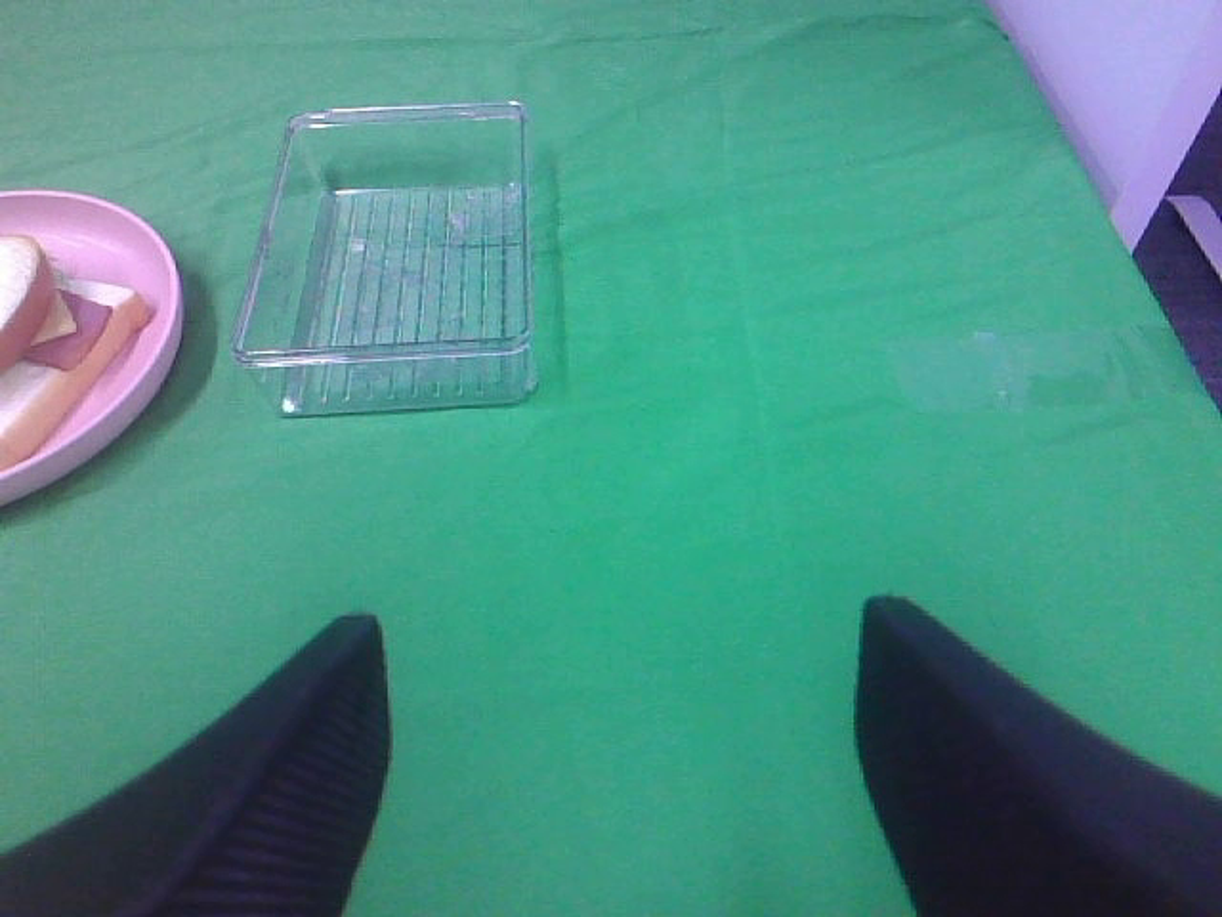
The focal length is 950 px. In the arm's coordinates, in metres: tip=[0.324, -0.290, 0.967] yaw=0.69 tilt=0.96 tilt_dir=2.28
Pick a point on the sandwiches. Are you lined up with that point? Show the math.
Sandwiches: pixel (48, 342)
Going straight down, the gripper lands: below the picture
Gap right in the picture ≈ -0.261 m
Gap up in the picture ≈ 0.244 m
Picture right, in the arm's axes = (cos(yaw), sin(yaw)) = (cos(0.69), sin(0.69)) = (0.771, 0.637)
Picture up, in the arm's axes = (-sin(yaw), cos(yaw)) = (-0.637, 0.771)
Move = gap right × picture right + gap up × picture up = -0.261 × (0.771, 0.637) + 0.244 × (-0.637, 0.771) = (-0.357, 0.022) m
Goal = tip + move = (0.324, -0.290) + (-0.357, 0.022) = (-0.033, -0.268) m
Length of the move = √((-0.357)² + 0.022²) = 0.358 m
Lined up (within 0.02 m)? 0.358 ≥ 0.02, so no
